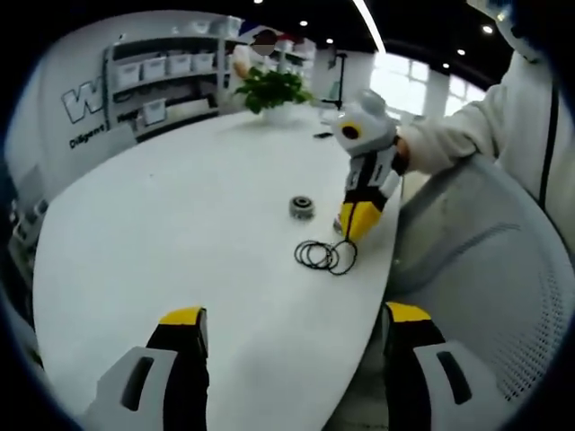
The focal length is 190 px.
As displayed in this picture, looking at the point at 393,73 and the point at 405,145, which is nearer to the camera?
the point at 405,145

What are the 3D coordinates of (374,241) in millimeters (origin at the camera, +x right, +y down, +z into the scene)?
(126, 34, 273)

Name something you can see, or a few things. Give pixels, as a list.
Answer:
- loose rings [321, 256]
- mesh chair [476, 252]

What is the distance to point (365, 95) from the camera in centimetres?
19.0

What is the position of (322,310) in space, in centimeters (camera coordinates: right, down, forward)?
(3.4, 9.7, 18.8)

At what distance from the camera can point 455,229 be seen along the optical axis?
0.184 meters

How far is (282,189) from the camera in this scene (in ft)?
1.227

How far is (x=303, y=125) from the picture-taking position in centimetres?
88.8

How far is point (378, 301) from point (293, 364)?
122 millimetres

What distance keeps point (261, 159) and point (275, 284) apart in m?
0.374

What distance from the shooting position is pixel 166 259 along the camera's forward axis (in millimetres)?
221

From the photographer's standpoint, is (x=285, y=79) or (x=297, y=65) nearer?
(x=285, y=79)

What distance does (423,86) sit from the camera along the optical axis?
2987 mm

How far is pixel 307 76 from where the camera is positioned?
3491mm

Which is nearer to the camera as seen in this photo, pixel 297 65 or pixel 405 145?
pixel 405 145

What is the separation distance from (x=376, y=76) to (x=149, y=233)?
17.806 feet

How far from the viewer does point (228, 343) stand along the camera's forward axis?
0.151m

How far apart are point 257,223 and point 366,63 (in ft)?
17.854
